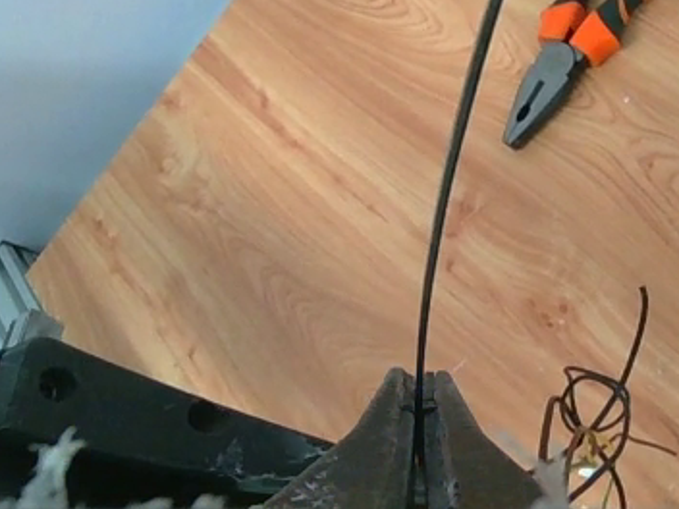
Relative to my fingertips, how far to the side is the pliers at (577, 37) in centimetres? Leave out the unit. Positive means left.

-9.5

How far in the gripper's pointing direction does the pliers at (577, 37) lie beyond the fingertips in centimetres? Leave out the unit.

31.2

